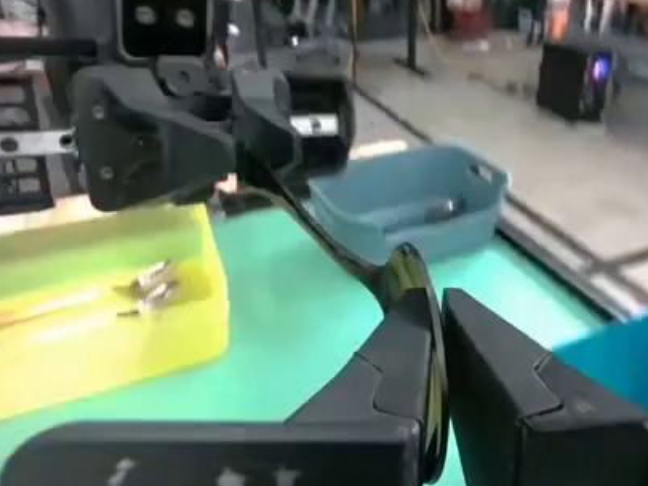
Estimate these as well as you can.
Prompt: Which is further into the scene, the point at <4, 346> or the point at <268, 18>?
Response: the point at <268, 18>

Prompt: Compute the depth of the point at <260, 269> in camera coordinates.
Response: approx. 1.9 feet

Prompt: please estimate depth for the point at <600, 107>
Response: approx. 10.7 feet

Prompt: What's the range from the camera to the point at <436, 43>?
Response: approx. 17.2 feet

